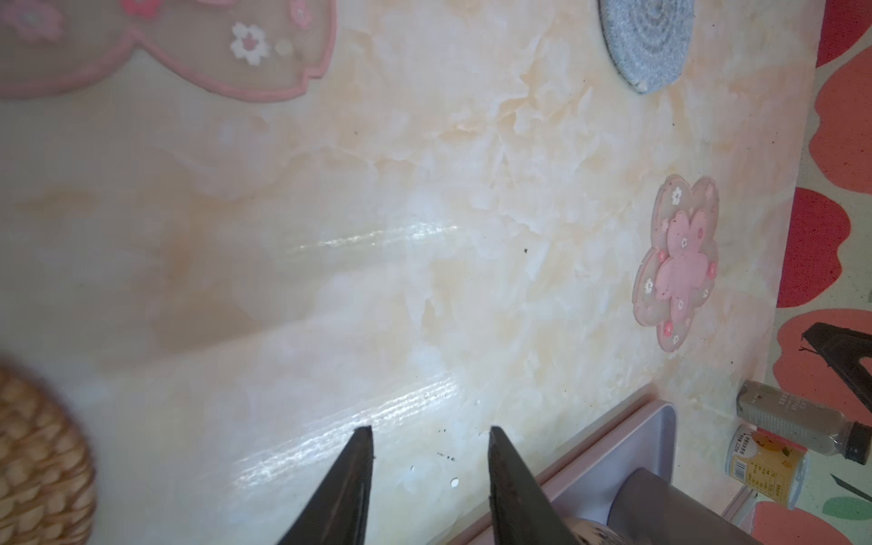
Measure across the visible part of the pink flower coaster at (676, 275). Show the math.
Physical size ≈ 14.7 cm
Edges: (659, 343), (701, 178)
Size in the image = √((701 − 659)² + (343 − 178)²) = 170 px
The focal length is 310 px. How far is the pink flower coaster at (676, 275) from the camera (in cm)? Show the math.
Distance from the camera = focal length × physical size / size in the image = 310 × 14.7 / 170 = 26.8 cm
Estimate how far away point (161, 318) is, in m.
0.101
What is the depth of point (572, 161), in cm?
19.0
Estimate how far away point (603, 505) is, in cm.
26.9
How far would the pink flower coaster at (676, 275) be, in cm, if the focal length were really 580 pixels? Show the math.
Distance from the camera = focal length × physical size / size in the image = 580 × 14.7 / 170 = 50.2 cm
